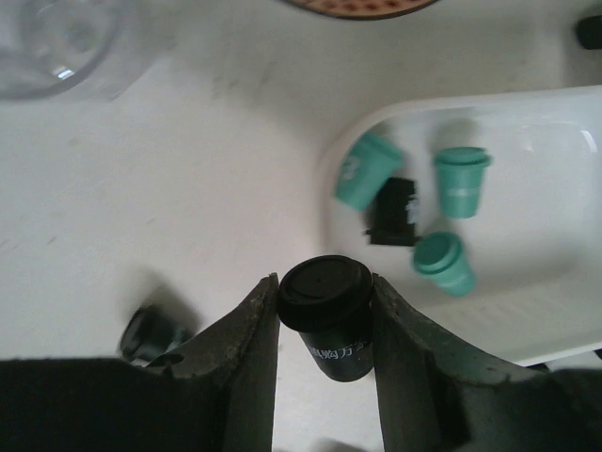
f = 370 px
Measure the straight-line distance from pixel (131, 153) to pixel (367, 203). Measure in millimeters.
146 mm

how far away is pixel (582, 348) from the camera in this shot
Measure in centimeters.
23.5 cm

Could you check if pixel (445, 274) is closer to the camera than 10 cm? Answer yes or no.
no

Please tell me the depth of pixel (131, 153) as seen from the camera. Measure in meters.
0.218 m

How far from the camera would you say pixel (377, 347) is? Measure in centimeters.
12.6 cm

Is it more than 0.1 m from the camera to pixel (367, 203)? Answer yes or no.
yes

